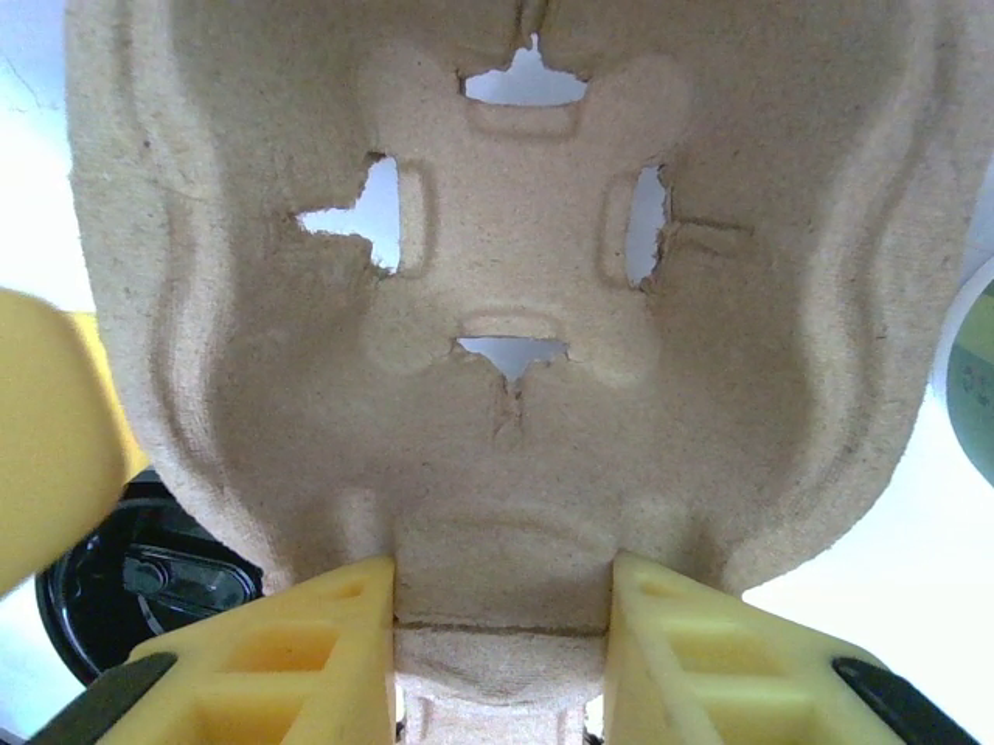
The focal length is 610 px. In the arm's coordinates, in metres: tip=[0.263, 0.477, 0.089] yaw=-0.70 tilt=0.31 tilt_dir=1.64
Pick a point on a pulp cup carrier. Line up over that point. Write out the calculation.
Pulp cup carrier: at (513, 452)
Spot straight below the gripper: (502, 590)
Gap right in the image ~ 0.001 m
Gap up in the image ~ 0.022 m
Image right, in the arm's axes = (cos(yaw), sin(yaw)) = (cos(-0.70), sin(-0.70)) = (0.765, -0.644)
Image up, in the arm's axes = (-sin(yaw), cos(yaw)) = (0.644, 0.765)
Move = gap right * image right + gap up * image up = 0.001 * (0.765, -0.644) + 0.022 * (0.644, 0.765) = (0.015, 0.016) m
Target = tip + move = (0.263, 0.477) + (0.015, 0.016) = (0.278, 0.493) m
Length of the move = sqrt(0.015**2 + 0.016**2) = 0.022 m
Lined up to begin with (within 0.02 m)? 0.022 >= 0.02, so no
